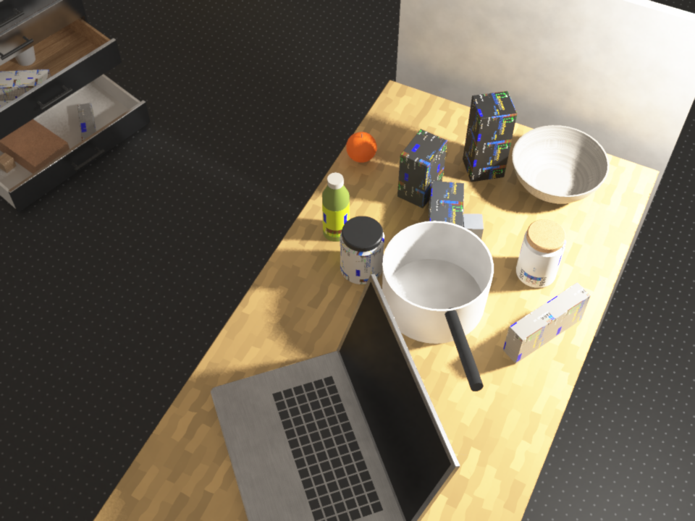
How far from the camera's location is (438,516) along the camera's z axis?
5.059ft

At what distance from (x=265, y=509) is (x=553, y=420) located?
52.1 cm

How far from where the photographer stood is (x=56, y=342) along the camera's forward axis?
2610 mm

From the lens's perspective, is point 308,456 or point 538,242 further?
point 538,242

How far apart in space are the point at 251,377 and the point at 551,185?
0.751m

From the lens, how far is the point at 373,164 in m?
1.996

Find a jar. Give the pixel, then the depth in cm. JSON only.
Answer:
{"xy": [361, 249], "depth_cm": 172.2}

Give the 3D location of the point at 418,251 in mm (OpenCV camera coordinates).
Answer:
(136, -17, 1820)

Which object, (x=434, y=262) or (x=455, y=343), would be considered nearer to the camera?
(x=455, y=343)

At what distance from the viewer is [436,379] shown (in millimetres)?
1692

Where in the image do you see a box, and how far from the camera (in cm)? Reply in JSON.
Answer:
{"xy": [420, 167], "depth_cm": 183.4}

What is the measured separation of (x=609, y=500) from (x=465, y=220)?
3.062ft

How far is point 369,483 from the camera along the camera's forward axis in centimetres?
156.2

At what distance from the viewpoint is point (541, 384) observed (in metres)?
1.686

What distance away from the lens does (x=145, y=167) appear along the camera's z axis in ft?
9.821

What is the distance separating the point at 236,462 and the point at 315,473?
0.135m

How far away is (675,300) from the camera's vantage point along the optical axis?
2.699 metres

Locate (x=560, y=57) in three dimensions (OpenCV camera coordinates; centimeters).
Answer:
(44.4, -42.3, 196.4)

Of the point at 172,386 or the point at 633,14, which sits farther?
the point at 172,386
